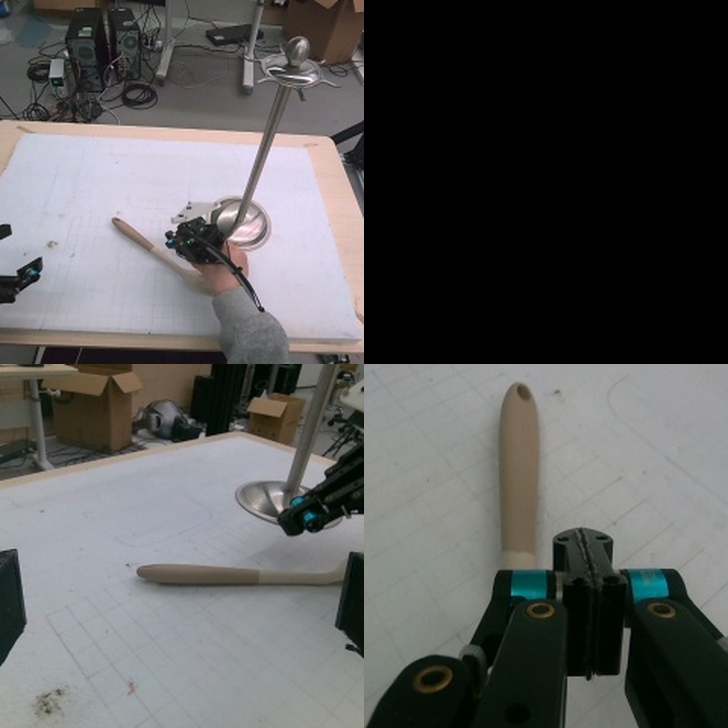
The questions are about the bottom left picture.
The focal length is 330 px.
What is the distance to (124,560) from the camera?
34.2 centimetres

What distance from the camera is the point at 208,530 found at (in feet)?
1.348

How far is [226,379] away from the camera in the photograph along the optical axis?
72.37 inches

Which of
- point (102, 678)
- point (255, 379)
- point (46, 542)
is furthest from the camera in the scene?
point (255, 379)

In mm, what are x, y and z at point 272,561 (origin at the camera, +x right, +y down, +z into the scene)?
(97, 17, 372)

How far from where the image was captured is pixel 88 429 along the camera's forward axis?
2.245 metres

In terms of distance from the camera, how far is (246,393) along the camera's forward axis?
11.776 ft

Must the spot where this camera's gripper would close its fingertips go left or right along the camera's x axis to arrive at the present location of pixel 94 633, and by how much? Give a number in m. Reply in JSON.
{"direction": "left", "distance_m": 0.068}

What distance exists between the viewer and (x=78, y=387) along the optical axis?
80.07 inches

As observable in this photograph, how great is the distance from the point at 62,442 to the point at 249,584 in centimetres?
240.1

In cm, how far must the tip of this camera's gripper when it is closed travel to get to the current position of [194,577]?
20.2

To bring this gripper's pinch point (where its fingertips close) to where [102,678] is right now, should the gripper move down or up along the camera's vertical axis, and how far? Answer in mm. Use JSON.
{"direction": "down", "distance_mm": 86}

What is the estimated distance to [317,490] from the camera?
1.090 ft

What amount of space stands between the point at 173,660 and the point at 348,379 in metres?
4.171

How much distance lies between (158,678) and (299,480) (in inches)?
13.87

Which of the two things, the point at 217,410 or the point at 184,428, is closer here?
the point at 217,410

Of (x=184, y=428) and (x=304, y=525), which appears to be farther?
(x=184, y=428)

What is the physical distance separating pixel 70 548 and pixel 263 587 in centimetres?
20.5

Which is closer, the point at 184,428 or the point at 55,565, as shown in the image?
the point at 55,565

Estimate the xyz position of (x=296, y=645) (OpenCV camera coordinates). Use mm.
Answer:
(92, 81, 278)

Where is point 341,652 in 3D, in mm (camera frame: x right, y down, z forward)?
(127, 86, 277)

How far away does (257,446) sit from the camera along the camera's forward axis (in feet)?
2.358

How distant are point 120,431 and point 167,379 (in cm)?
109.0

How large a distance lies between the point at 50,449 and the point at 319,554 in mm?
2273

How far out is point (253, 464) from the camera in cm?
62.2

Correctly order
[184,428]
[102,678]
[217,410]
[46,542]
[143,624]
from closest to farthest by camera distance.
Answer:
[102,678], [143,624], [46,542], [217,410], [184,428]

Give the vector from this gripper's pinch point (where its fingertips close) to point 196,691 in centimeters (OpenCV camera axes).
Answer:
(1.2, 9.4, 11.7)
